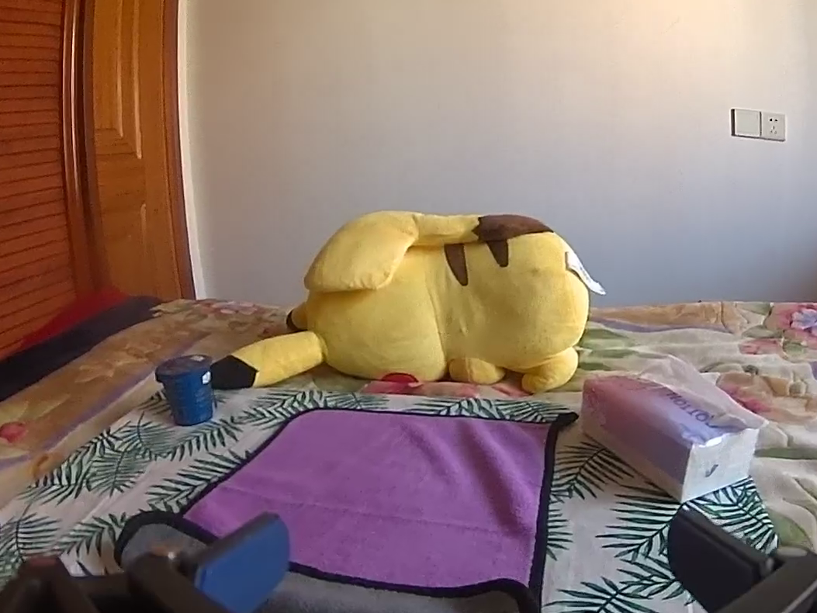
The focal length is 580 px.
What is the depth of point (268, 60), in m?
1.619
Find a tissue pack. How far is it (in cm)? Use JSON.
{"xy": [691, 442], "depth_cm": 42.0}
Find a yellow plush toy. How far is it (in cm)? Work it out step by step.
Location: (467, 299)
Edges: (406, 374), (408, 213)
Size in pixels = sqrt((408 - 406)^2 + (374 - 213)^2) = 161 px
Physical size ≈ 21.4 cm
Depth = focal length * physical size / size in pixels = 580 * 21.4 / 161 = 77.1 cm
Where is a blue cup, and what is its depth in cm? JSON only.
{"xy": [182, 375], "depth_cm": 56.2}
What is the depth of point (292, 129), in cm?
170.1
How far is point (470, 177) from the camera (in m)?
1.661
